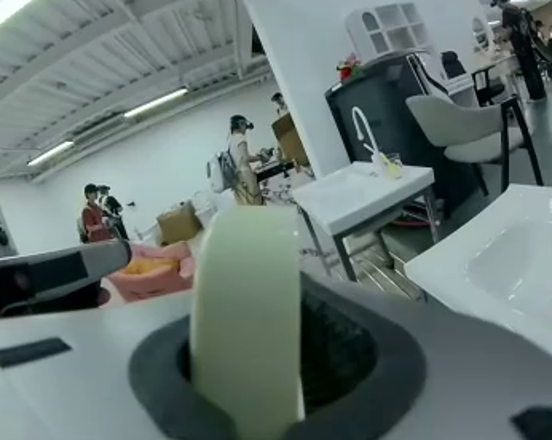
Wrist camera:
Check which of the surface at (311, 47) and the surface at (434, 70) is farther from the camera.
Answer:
the surface at (311, 47)
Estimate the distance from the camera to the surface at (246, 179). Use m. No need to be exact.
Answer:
2.4 meters
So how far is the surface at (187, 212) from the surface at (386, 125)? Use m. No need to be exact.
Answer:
4.3 meters
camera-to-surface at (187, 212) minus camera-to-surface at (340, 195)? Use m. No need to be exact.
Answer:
3.7 meters
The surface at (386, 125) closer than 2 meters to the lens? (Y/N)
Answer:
Y
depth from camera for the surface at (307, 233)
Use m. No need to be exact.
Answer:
2.1 meters
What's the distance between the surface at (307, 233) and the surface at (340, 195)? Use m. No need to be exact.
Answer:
1.0 meters
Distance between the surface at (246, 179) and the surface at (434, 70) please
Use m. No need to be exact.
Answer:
1.9 meters
